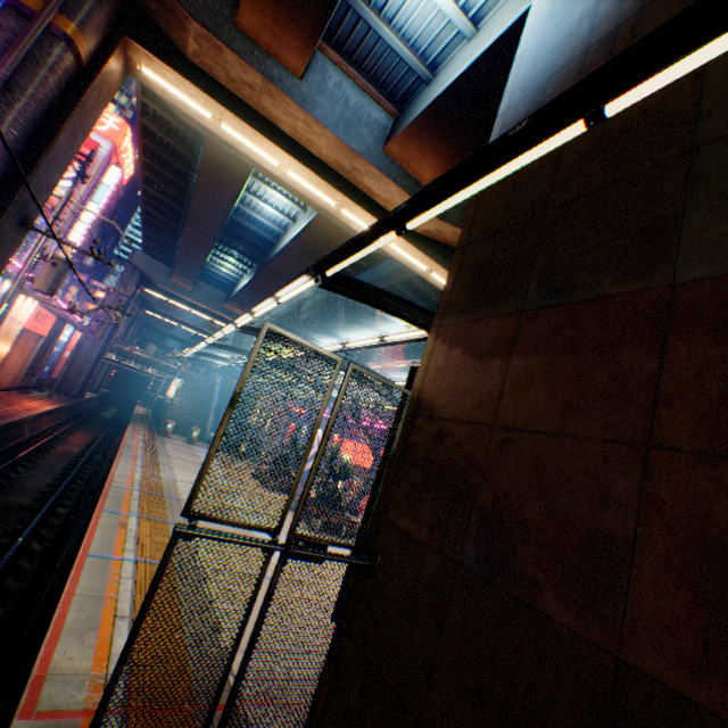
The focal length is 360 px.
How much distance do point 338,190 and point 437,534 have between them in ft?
41.6

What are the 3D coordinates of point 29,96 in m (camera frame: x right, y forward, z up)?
(-7.85, 8.53, 6.28)

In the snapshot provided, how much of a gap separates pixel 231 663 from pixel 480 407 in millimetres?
4098

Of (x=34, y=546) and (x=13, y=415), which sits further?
(x=13, y=415)

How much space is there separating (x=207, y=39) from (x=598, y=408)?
1343 cm

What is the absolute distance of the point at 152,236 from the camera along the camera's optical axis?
104ft

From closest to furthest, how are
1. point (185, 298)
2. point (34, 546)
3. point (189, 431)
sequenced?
point (34, 546), point (189, 431), point (185, 298)

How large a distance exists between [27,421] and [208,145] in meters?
17.4

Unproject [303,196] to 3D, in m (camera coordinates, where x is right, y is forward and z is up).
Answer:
(-2.60, 15.52, 7.16)

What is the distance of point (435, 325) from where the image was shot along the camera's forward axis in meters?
5.93

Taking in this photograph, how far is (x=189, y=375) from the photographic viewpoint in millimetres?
41469

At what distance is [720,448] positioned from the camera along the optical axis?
2551mm

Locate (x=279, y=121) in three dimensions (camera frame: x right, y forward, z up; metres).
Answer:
(-2.82, 12.12, 8.08)

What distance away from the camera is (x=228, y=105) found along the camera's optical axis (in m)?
11.6

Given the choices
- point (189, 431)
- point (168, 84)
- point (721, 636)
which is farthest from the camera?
point (189, 431)

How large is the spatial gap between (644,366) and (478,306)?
2395mm

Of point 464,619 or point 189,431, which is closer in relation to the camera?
point 464,619

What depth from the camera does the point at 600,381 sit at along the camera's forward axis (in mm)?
3416

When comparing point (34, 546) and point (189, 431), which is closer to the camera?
point (34, 546)

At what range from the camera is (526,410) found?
12.9 feet

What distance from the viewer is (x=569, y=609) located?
9.50ft

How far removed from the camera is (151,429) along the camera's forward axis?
3033 centimetres

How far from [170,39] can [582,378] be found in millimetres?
14497
